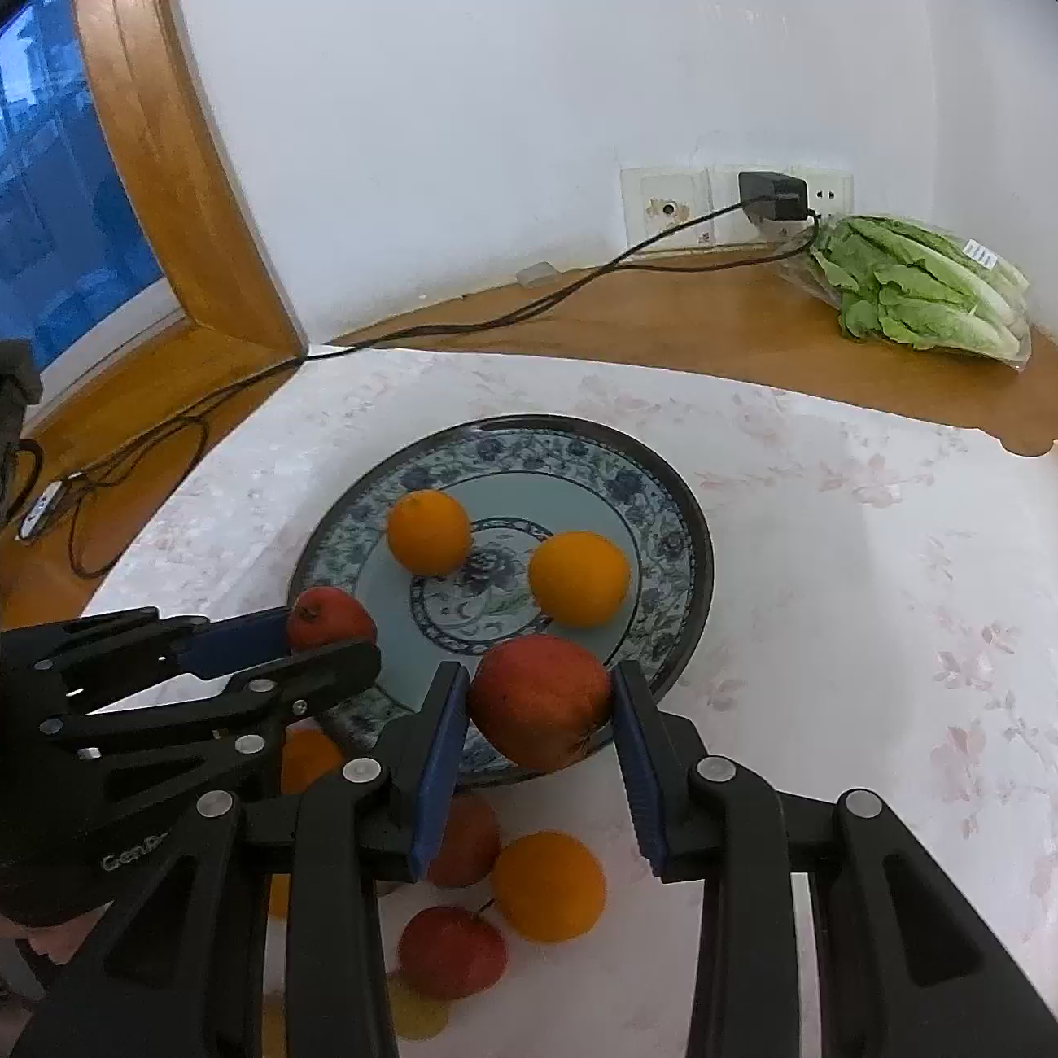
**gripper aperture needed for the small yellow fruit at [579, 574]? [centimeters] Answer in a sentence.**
I'd estimate 3.5 cm.

